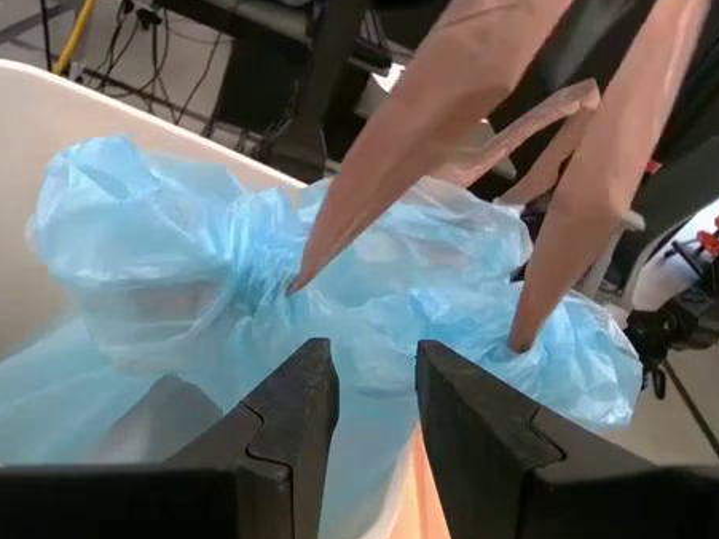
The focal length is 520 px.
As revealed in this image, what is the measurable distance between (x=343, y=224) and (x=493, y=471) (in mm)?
73

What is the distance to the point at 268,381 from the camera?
3.24 inches

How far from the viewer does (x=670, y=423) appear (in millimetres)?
2357

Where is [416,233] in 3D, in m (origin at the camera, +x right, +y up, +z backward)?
(0.017, 0.011, -0.156)

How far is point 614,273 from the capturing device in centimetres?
214.1

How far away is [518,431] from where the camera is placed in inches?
2.68

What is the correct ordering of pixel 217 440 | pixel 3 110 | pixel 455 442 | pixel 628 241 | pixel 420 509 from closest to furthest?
pixel 217 440, pixel 455 442, pixel 3 110, pixel 420 509, pixel 628 241

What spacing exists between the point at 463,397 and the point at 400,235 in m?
0.08

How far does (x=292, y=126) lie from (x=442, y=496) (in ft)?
1.73

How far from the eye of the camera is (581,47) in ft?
0.71

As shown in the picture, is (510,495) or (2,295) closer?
(510,495)

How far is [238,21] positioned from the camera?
2.855 feet

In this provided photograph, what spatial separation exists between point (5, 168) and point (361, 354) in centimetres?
20.7

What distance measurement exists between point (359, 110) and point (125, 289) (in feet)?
2.92

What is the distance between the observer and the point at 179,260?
0.472 ft

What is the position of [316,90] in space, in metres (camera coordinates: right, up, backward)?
(-0.047, 0.195, -0.562)

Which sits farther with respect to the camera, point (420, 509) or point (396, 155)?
point (420, 509)

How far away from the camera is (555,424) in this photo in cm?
7.0

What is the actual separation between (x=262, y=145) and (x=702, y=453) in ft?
8.23

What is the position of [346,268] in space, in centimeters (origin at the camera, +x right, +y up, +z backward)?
(-0.4, 0.0, -15.4)

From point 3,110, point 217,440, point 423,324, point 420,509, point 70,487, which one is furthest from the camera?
point 420,509

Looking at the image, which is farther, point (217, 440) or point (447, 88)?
point (447, 88)

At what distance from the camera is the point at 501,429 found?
6.9 centimetres
